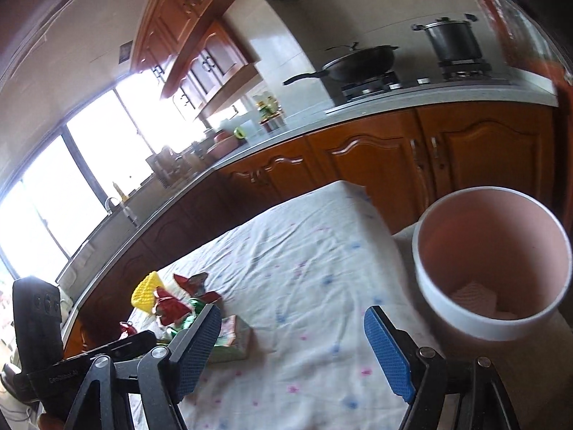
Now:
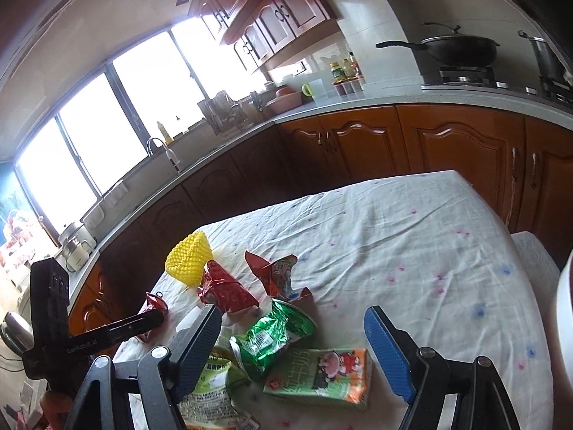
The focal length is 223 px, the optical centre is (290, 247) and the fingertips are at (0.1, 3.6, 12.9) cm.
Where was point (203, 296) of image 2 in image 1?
[155, 311]
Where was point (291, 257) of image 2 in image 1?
[204, 274]
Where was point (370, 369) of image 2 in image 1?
[246, 331]
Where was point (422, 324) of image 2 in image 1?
[284, 298]
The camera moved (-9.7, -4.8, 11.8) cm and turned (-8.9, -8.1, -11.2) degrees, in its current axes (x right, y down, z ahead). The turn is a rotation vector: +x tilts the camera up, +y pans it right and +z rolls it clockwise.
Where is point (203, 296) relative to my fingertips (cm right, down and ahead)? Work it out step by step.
Match in image 1: (155, 311)
Lens distortion: too large to triangulate
Depth ≈ 27.0 cm
Right of the camera ≈ -11.4 cm
Down from the camera ≈ 6.4 cm
From the fingertips = (right, down, depth) − fingertips = (-11.4, 6.4, 27.0) − (0.1, 3.6, 12.9) = (-11.5, 2.8, 14.1) cm
Between the fingers? no
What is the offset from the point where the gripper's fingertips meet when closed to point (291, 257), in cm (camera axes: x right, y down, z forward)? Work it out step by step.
Match in image 1: (204, 274)
Lens distortion: too large to triangulate
Depth ≈ 24.9 cm
Right of the camera = (x − centre x) × depth / focal length = (291 − 290) × 24.9 / 223 = 0.1 cm
Down from the camera = (y − centre y) × depth / focal length = (257 − 247) × 24.9 / 223 = 1.1 cm
From the fingertips = (right, down, depth) − fingertips = (0.1, 1.1, 24.9) − (0.1, 3.6, 12.9) = (0.0, -2.5, 12.0) cm
Between the fingers? no
